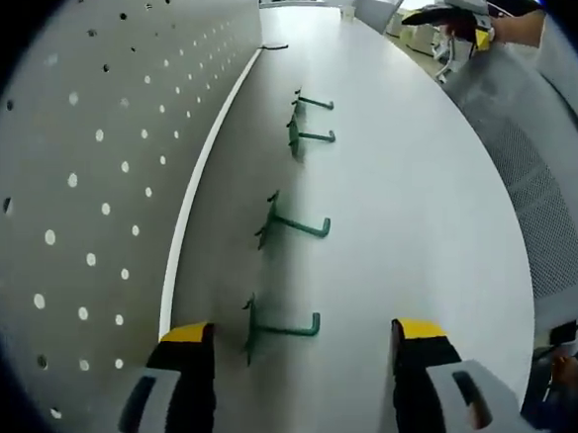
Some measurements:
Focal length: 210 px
Estimate the real-world distance between the long white table at (407,182) and the point at (325,113). [meters]
=> roughly 0.115 meters
Give the depth of the point at (233,388) relative to the camera. [meters]
=> The camera is 0.097 meters from the point at (233,388).
What's the depth to the long white table at (407,182)? [meters]
=> Roughly 0.160 meters from the viewpoint.
Let me know the depth of the point at (220,95). [meters]
=> It's roughly 0.200 meters from the lens.
Quick sanity check: the point at (325,113) more than 0.4 meters out from the camera? Write 1 for yes and 0 for no.
=> 0
